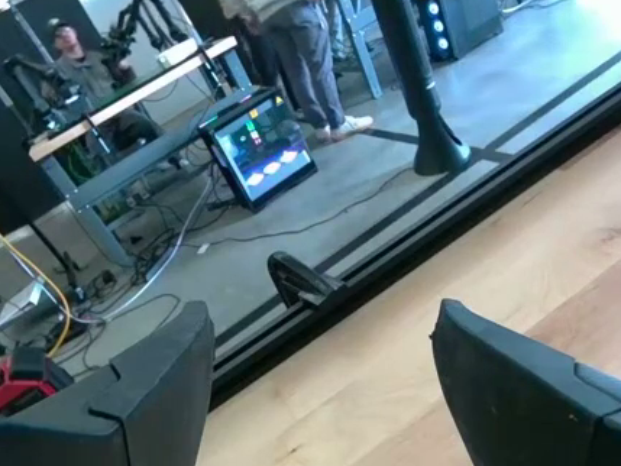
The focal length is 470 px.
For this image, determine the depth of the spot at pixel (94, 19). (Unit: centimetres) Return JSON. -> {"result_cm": 284.6}
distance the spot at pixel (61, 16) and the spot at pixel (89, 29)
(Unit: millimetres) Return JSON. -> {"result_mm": 164}
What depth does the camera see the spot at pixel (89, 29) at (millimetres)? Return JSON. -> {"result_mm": 2840}
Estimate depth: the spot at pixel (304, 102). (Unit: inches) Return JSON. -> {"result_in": 109.1}
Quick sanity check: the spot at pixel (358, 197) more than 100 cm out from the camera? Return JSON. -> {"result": true}
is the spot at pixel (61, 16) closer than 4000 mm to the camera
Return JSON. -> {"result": true}
